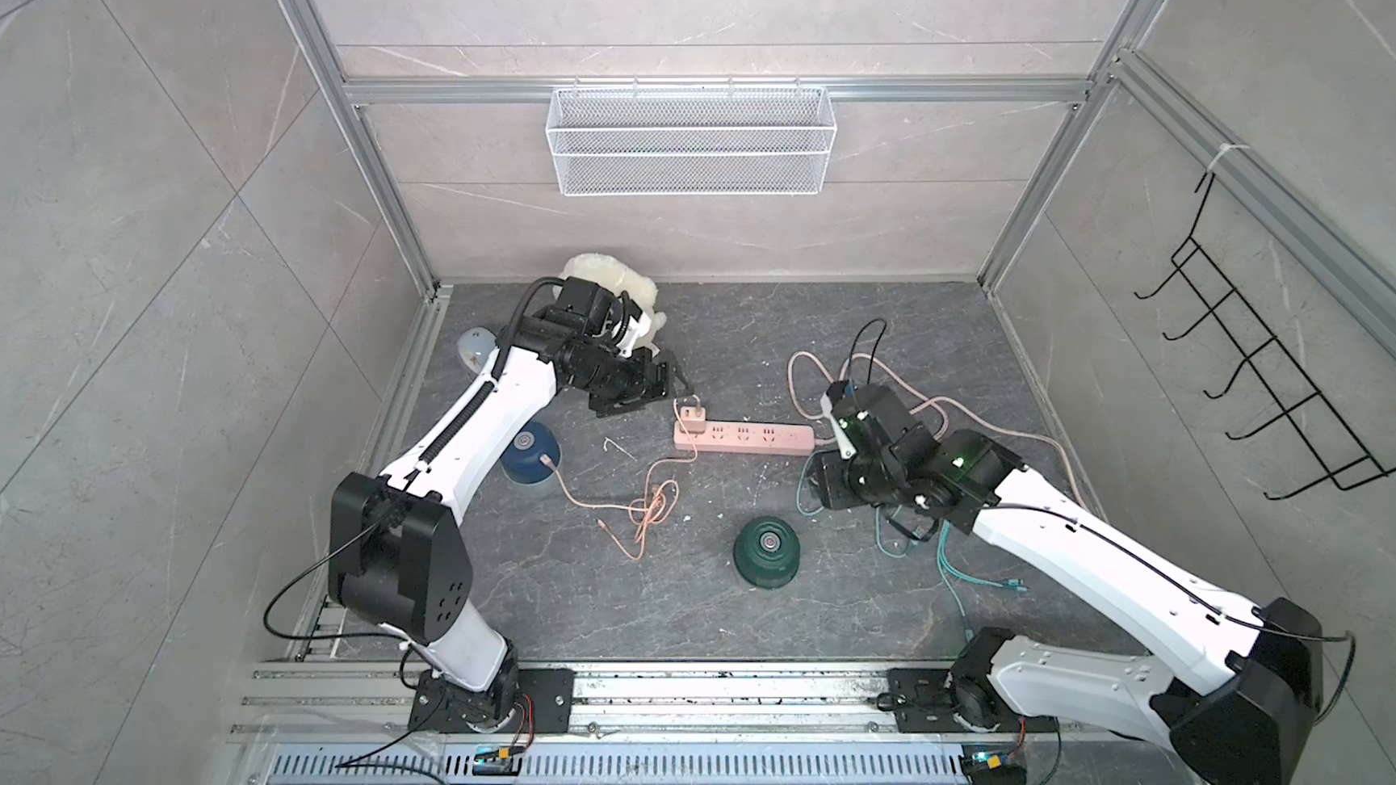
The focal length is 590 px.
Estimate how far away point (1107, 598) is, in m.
0.46
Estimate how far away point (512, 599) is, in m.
0.84
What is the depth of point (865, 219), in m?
1.16
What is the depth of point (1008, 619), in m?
0.82
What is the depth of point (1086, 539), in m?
0.47
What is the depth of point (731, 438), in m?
0.97
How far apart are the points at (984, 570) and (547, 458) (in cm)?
65.8
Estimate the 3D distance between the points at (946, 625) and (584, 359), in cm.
62.9
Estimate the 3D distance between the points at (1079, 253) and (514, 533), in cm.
105.1
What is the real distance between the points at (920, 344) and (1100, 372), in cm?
28.8
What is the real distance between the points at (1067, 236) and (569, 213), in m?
0.92
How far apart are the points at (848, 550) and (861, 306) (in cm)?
50.4
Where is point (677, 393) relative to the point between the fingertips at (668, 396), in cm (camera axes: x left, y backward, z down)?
-1.4, 7.5, -1.1
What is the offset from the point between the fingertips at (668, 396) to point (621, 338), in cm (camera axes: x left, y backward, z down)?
5.7, 9.1, -8.2
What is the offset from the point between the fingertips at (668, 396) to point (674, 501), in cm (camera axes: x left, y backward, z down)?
-0.9, -5.5, 16.4
